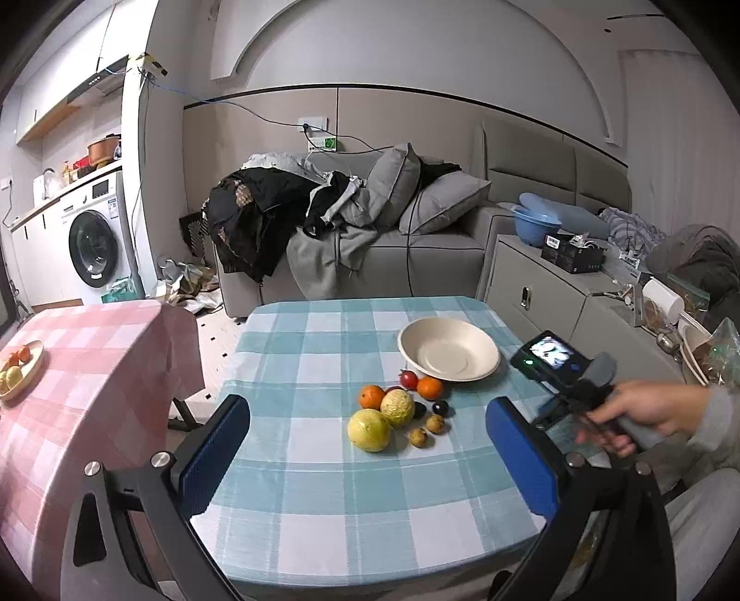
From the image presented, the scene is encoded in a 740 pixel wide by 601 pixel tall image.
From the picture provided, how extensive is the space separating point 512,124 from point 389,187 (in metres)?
1.279

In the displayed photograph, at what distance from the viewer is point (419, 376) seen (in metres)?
0.477

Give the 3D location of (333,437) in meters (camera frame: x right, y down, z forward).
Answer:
(-0.047, 0.170, 0.367)

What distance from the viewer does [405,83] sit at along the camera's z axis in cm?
142.0

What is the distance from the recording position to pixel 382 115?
1.517m

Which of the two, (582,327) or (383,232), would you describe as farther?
(383,232)

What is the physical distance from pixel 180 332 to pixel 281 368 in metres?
0.290

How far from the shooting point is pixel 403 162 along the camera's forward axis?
1178 millimetres

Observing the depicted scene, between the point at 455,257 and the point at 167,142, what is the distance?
5.875ft

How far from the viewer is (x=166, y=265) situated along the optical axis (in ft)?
4.252

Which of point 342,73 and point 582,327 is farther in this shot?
point 342,73

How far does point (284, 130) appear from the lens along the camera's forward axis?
1.483 metres

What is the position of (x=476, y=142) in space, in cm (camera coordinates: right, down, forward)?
(76.2, -120.0, 162.6)

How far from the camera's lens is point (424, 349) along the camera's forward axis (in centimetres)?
53.7

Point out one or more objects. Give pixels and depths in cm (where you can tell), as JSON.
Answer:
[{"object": "washing machine", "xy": [95, 250]}, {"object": "pink checked table", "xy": [83, 370]}, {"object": "yellow citrus", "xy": [369, 430], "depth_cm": 32.7}, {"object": "teal checked table", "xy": [324, 499], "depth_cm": 28.3}, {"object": "grey cabinet", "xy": [555, 296], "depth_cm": 63.7}, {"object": "bumpy yellow fruit", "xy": [398, 408], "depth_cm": 36.4}]

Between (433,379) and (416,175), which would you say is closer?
(433,379)

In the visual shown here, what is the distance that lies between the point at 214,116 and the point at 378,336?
1.841 m

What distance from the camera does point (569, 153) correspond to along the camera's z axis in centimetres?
165.1
